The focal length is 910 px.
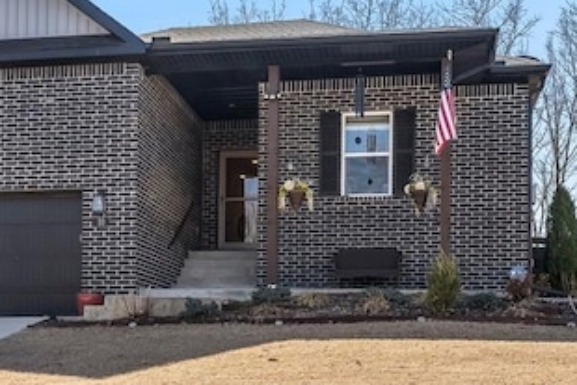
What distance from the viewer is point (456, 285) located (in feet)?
40.1

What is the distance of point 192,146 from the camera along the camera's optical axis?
17.5m

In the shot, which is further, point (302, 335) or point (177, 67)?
point (177, 67)

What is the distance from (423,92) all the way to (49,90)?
19.3ft

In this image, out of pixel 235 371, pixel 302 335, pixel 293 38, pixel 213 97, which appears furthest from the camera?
pixel 213 97

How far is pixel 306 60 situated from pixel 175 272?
178 inches

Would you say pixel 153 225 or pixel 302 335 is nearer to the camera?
pixel 302 335

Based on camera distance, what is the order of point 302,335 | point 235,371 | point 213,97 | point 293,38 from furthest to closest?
point 213,97, point 293,38, point 302,335, point 235,371

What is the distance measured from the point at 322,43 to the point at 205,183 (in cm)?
559

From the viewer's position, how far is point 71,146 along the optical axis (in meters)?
13.6

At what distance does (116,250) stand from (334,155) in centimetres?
385

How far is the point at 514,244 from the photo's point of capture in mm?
14333

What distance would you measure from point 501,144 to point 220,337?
245 inches

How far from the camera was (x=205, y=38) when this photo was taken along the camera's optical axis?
15.1 meters

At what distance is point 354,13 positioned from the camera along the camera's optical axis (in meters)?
33.5

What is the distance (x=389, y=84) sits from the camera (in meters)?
14.9

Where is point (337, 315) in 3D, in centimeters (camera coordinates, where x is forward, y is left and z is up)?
(1198, -63, -159)

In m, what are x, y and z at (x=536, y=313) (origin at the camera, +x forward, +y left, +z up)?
(12.33, -3.23, -1.58)

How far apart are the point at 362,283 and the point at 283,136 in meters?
2.69

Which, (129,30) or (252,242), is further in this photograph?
(252,242)

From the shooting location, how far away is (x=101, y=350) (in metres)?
9.90

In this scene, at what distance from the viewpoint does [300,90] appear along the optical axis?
15.0 m

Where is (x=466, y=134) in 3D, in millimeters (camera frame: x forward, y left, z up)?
(14633, -2762, 905)
